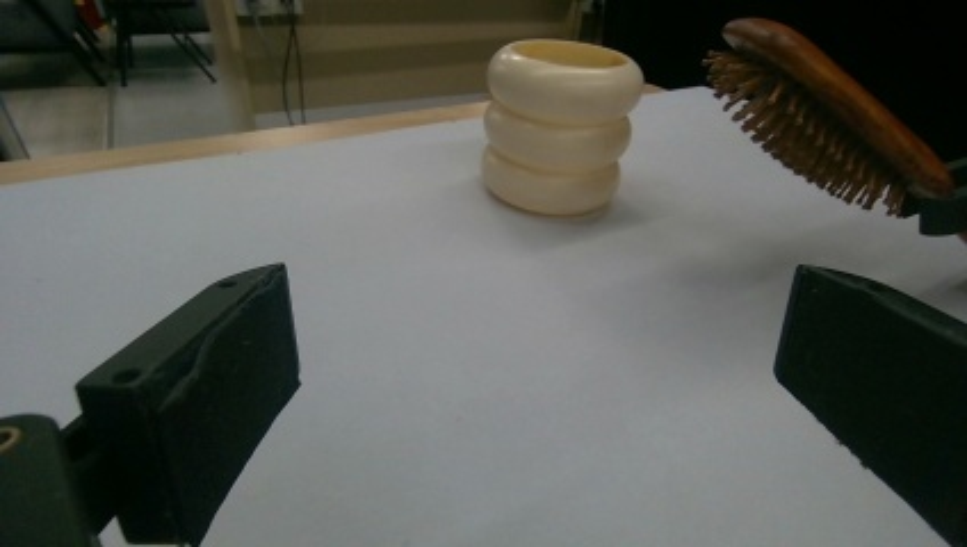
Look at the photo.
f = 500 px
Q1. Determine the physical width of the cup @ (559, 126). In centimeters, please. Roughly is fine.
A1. Looks like 10 centimeters.

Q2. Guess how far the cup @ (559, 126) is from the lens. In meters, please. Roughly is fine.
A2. Somewhere near 0.31 meters.

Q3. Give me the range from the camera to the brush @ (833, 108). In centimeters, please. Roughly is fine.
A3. That's 23 centimeters.

